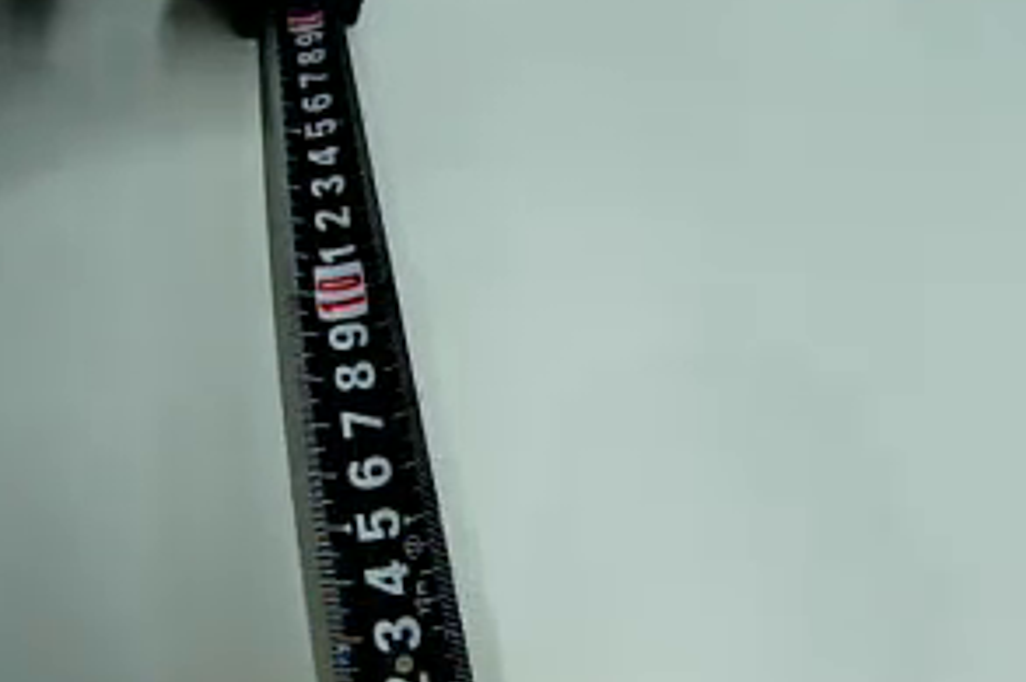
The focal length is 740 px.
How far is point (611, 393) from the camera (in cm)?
15.1
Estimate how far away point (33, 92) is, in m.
0.205
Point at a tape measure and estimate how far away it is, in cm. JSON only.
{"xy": [369, 522], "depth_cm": 12.2}
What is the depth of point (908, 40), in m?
0.206
